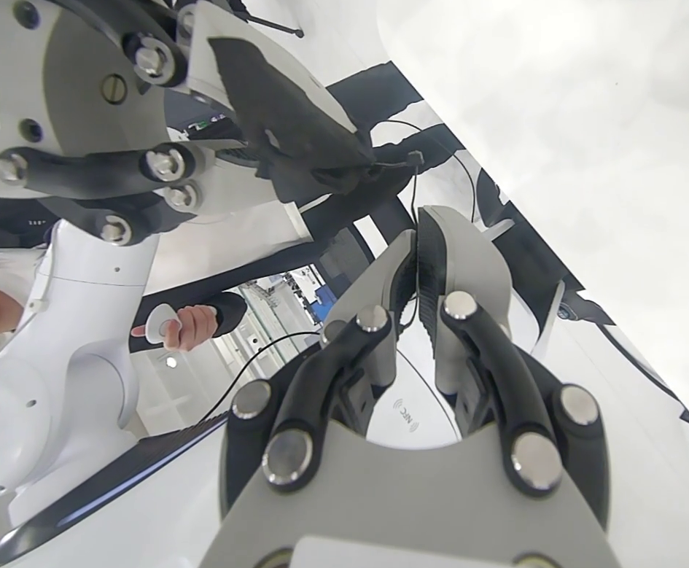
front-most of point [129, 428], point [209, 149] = point [209, 149]
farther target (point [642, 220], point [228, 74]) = point [642, 220]
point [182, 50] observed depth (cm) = 8.0
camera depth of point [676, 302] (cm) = 25.2
